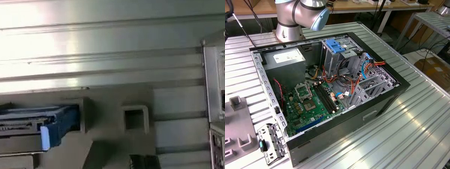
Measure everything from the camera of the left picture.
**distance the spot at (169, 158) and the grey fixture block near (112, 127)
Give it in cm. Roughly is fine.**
About 8 cm.

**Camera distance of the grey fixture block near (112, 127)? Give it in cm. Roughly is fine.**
About 36 cm.

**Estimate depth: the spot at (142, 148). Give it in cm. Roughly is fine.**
About 36 cm.

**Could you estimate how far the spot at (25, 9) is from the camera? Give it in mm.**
About 370 mm.

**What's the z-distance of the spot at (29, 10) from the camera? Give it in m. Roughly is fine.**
About 0.37 m.

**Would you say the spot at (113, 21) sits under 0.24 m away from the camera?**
No.

